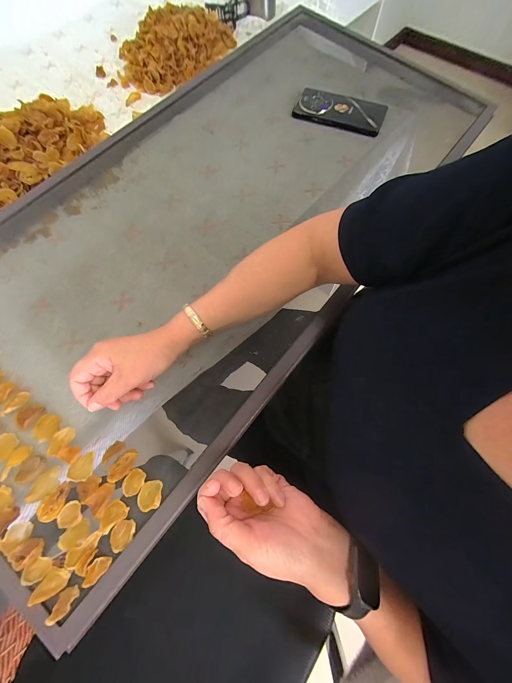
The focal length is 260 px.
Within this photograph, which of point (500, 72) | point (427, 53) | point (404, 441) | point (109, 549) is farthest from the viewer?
point (427, 53)

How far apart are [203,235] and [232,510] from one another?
0.376 m

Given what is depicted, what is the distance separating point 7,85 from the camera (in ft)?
1.798

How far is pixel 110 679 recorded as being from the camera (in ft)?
1.671

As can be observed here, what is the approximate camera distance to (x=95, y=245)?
0.416m

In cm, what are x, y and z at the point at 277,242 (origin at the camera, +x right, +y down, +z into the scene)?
(2.5, -11.6, 30.8)

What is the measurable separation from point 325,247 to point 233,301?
0.121 m

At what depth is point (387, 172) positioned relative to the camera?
615mm

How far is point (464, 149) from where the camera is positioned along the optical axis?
0.491 meters

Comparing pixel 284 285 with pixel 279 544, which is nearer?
pixel 279 544

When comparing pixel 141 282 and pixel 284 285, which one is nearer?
pixel 284 285

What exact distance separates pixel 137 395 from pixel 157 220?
0.287 meters

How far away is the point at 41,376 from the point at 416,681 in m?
0.517

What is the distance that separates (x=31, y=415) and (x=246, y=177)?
1.545 ft

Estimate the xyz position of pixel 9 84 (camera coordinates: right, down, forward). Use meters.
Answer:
(-0.514, -0.534, 0.546)

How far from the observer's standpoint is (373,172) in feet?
1.930

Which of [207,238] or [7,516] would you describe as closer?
[7,516]

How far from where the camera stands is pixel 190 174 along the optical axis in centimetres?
46.1

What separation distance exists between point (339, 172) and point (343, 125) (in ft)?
0.330

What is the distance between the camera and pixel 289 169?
0.452m

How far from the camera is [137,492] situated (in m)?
0.296

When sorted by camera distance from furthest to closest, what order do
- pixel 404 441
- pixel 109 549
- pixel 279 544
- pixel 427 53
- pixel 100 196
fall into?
pixel 427 53 → pixel 100 196 → pixel 404 441 → pixel 109 549 → pixel 279 544

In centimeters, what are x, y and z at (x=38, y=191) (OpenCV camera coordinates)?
(-35.3, -24.3, 42.6)
